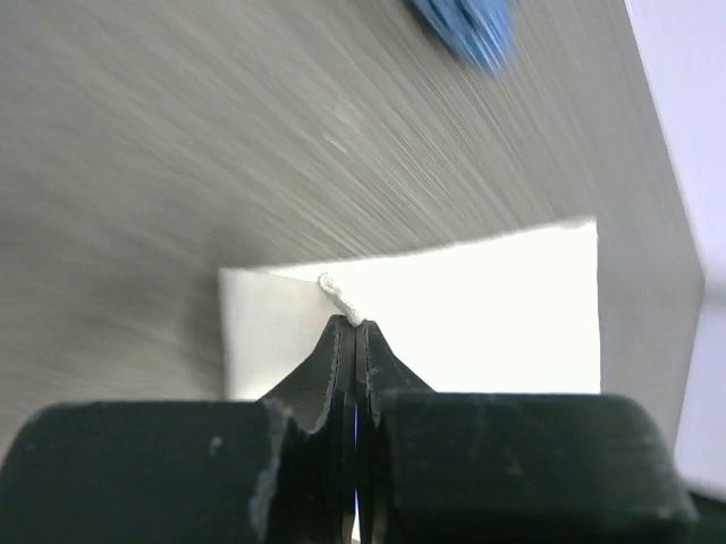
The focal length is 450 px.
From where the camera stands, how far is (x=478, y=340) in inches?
12.20

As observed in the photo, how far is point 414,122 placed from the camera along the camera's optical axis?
0.257 m

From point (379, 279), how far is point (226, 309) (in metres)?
0.089

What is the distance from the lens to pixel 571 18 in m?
0.393

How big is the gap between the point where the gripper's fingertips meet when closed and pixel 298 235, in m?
0.072

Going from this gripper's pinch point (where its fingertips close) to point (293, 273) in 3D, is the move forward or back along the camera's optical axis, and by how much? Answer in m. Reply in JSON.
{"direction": "forward", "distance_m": 0.055}

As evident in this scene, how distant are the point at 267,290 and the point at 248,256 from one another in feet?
0.056

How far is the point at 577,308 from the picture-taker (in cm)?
42.3

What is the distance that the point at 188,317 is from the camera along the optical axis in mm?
173

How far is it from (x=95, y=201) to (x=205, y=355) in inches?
2.74

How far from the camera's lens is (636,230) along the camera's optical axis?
542mm

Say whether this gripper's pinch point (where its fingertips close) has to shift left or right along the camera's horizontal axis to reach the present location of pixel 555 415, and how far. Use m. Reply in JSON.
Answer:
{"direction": "right", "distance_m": 0.018}

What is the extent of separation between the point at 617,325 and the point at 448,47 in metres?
0.390

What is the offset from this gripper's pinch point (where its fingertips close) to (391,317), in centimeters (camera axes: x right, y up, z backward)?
(1.9, -0.6, -10.2)

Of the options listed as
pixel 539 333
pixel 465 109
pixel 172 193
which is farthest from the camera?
pixel 539 333

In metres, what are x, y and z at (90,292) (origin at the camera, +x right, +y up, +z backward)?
(-0.093, -0.006, -0.149)

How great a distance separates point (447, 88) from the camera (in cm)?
27.6

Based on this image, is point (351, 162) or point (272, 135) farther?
point (351, 162)

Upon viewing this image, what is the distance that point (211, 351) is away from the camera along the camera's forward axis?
0.179 metres

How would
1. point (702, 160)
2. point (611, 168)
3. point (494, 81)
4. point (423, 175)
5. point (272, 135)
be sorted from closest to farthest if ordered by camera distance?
point (272, 135) → point (423, 175) → point (494, 81) → point (611, 168) → point (702, 160)

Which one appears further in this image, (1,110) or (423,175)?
(423,175)

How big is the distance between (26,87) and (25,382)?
0.091m

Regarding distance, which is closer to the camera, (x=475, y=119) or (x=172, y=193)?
(x=172, y=193)

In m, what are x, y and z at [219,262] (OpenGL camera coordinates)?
(-0.059, 0.005, -0.180)

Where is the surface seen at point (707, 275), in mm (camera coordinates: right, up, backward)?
(666, -3, -855)

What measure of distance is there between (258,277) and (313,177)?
0.055 meters

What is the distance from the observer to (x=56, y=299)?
0.143m
